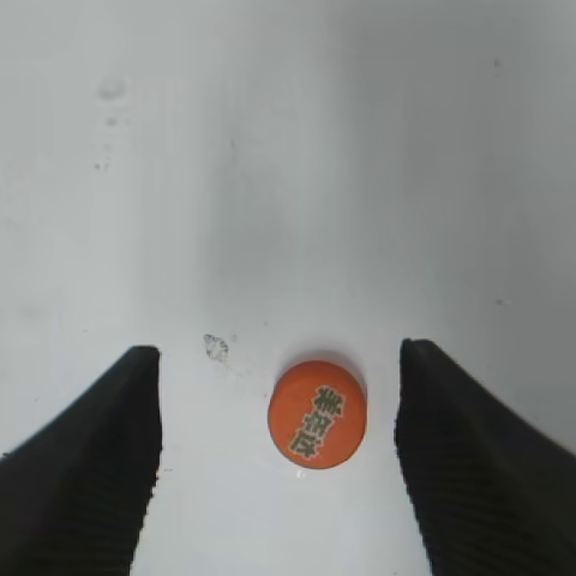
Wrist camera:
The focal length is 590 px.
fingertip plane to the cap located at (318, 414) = 1.3in
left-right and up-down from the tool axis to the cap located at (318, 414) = 0.4in right and 1.3in down
